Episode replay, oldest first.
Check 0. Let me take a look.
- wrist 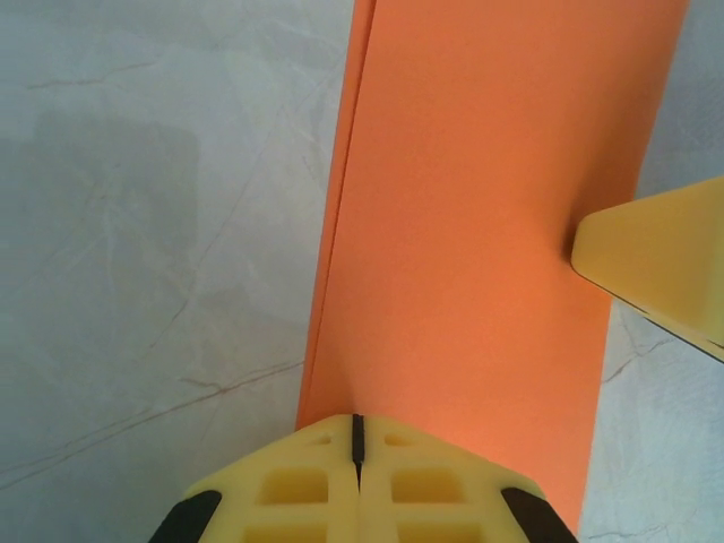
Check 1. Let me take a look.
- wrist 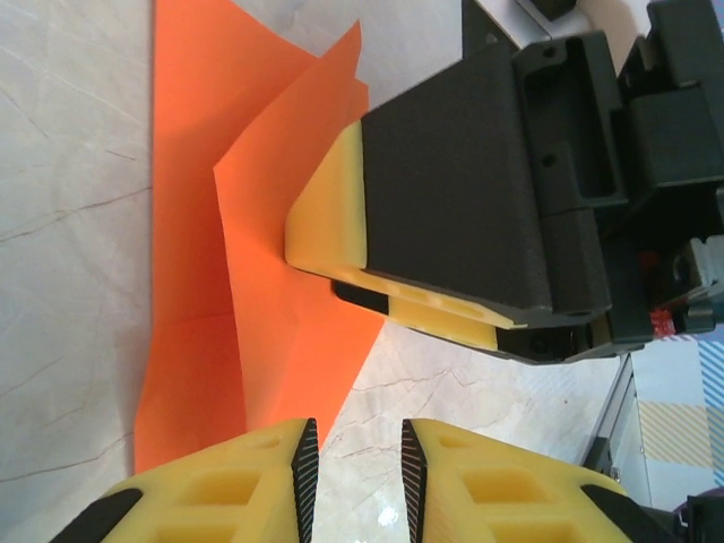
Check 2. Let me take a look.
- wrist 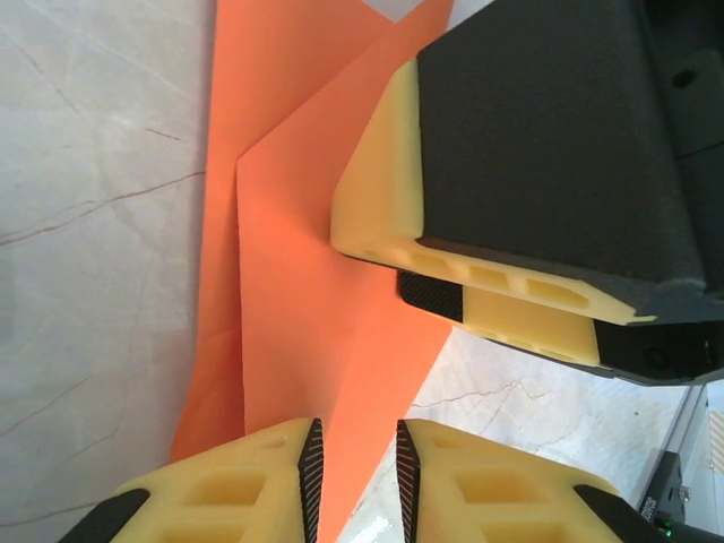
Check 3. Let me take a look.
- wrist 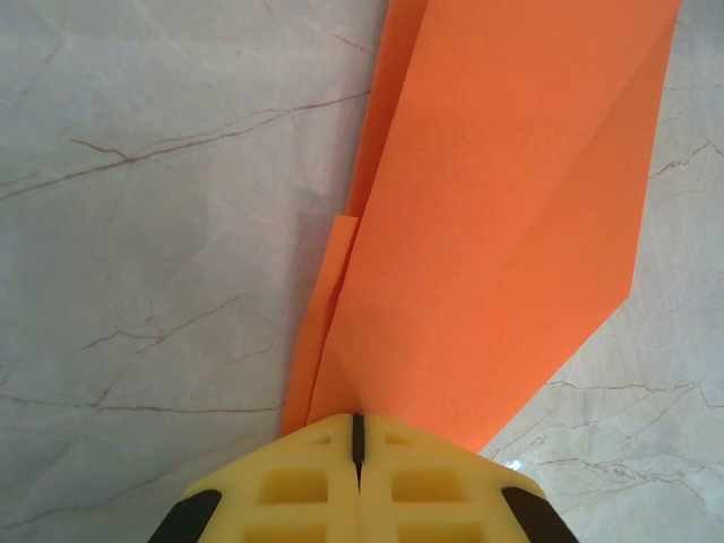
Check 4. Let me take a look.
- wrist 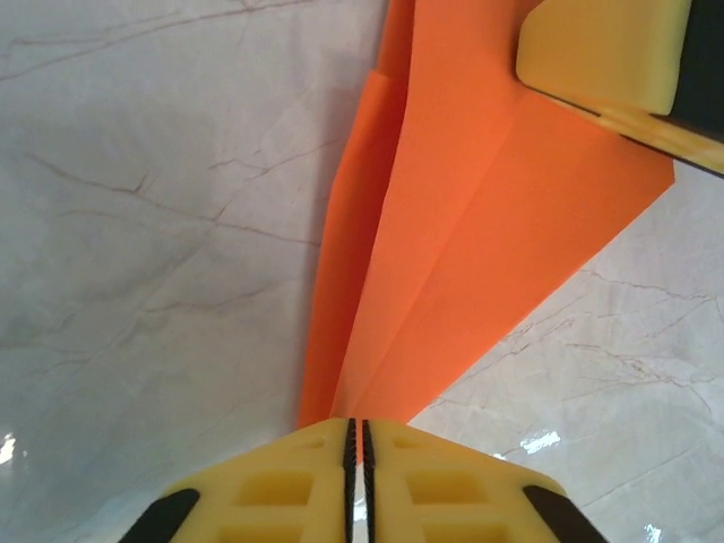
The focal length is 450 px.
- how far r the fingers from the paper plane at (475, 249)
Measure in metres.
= 0.050
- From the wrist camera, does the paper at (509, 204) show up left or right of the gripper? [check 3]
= right
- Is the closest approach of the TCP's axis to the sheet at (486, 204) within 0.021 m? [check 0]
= No
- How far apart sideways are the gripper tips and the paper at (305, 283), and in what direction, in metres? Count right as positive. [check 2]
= -0.013
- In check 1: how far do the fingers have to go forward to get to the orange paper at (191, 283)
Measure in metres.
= 0.038
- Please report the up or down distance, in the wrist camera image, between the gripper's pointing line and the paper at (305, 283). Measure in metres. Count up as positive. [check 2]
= 0.020
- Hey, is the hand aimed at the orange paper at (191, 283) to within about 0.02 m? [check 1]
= No
